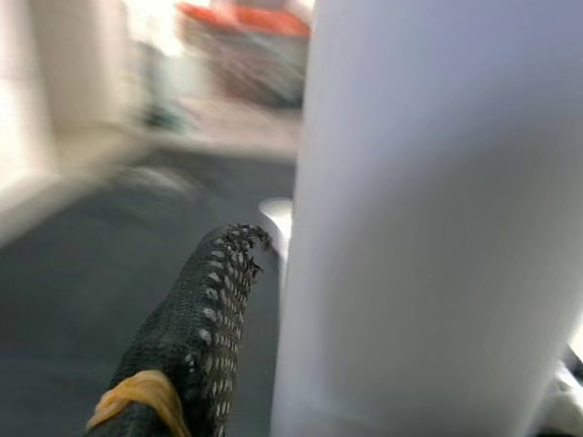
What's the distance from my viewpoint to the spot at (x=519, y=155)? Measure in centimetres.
4.8
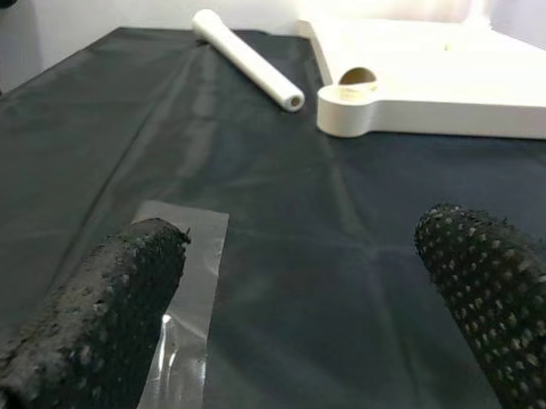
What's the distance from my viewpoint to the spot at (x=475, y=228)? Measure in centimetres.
8.3
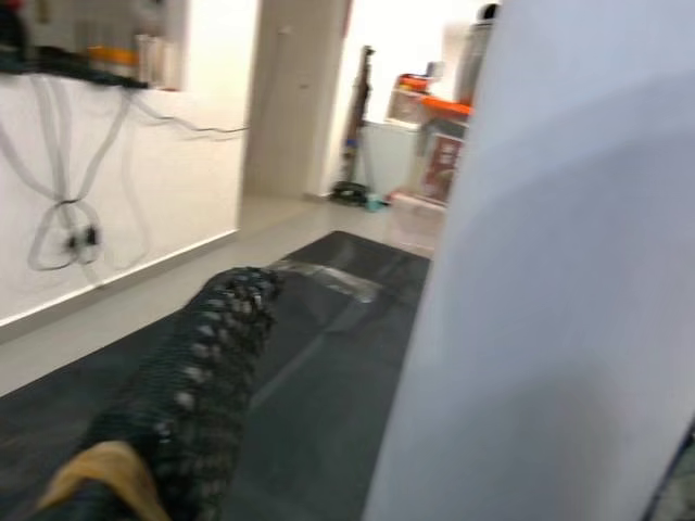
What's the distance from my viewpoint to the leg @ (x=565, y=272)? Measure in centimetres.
4.5
